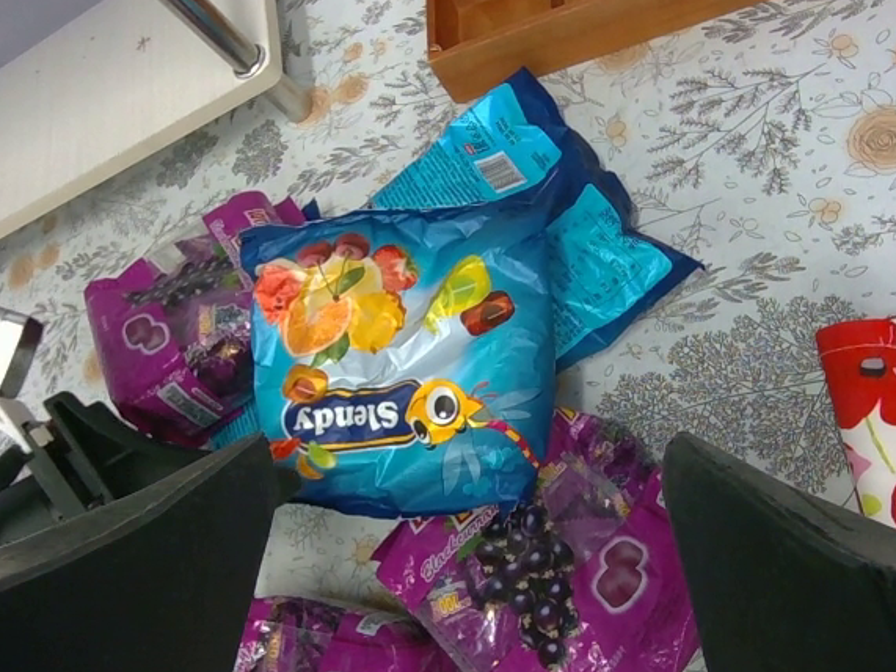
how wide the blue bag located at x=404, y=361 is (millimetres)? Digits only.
162
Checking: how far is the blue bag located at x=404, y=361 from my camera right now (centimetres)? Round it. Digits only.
35
